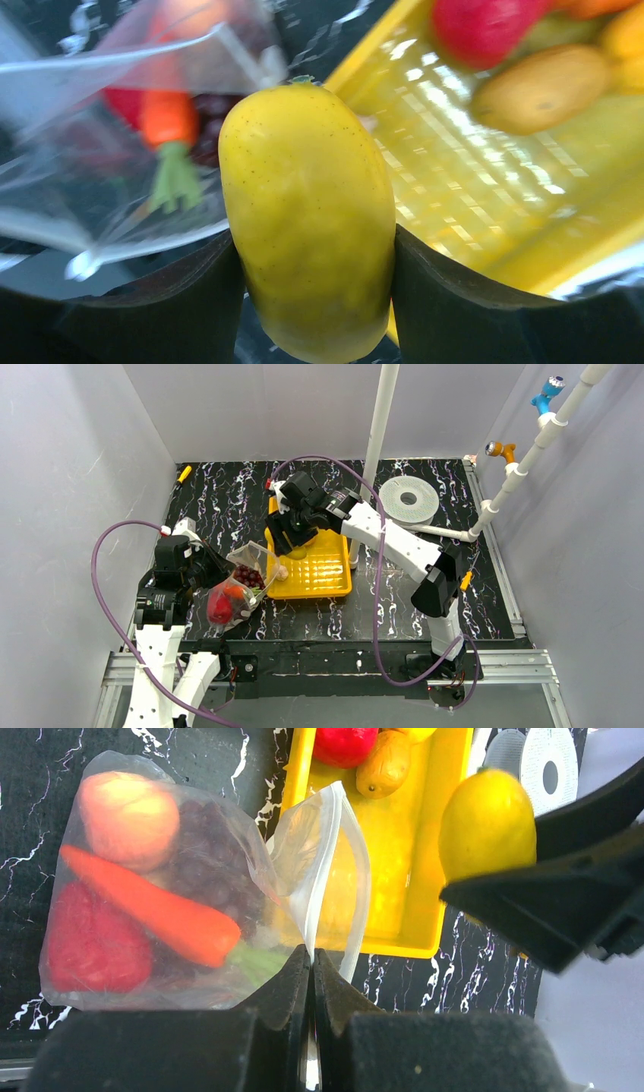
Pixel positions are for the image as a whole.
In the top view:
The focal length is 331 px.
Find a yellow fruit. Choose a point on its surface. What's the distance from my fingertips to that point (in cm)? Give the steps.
Where the fingertips would meet: at (305, 224), depth ≈ 14.9 cm
Yellow fruit: at (308, 189), depth ≈ 9.5 cm
Forward = object depth - fingertip depth = 9.5 - 14.9 = -5.4 cm
Right of the fingertips ≈ 0.4 cm
Down from the fingertips ≈ -1.6 cm
Straight-line distance = sqrt(forward^2 + right^2 + down^2) = sqrt((-5.4)^2 + 0.4^2 + (-1.6)^2) = 5.6 cm
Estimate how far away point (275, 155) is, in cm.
9.4
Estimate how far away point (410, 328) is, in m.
0.11
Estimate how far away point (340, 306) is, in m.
0.11
